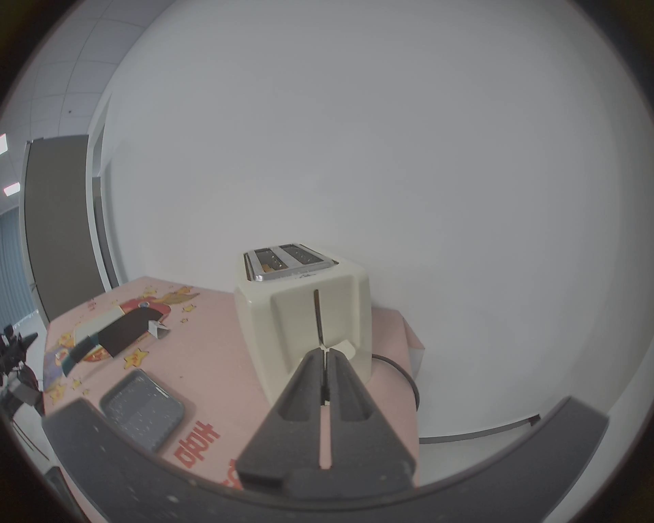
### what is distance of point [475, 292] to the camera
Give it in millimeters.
It's about 306 millimeters away.

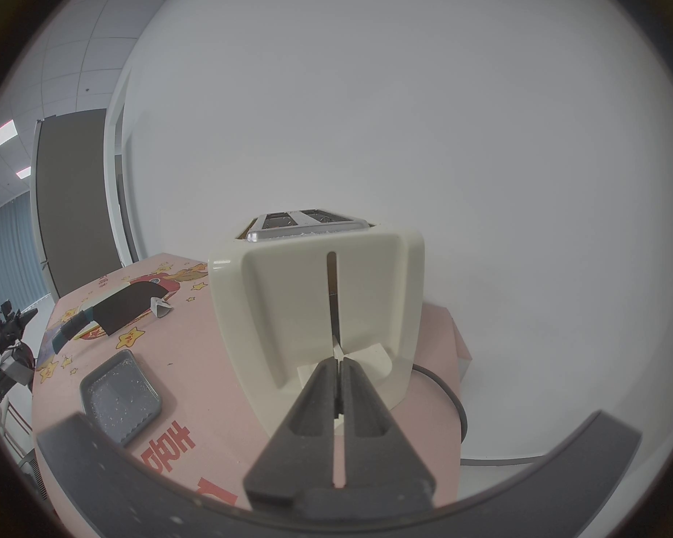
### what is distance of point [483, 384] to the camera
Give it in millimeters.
It's about 303 millimeters away.

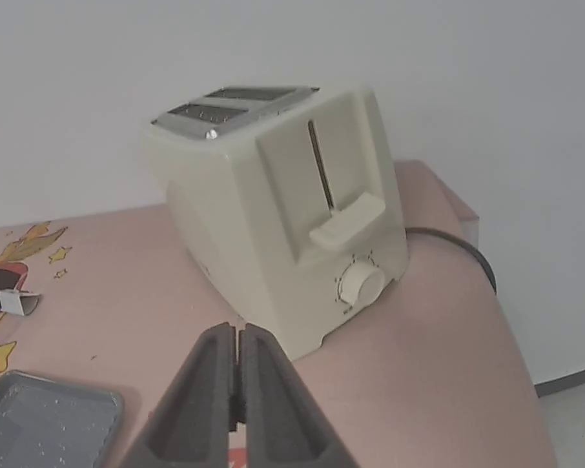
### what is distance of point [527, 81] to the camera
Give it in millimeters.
It's about 342 millimeters away.

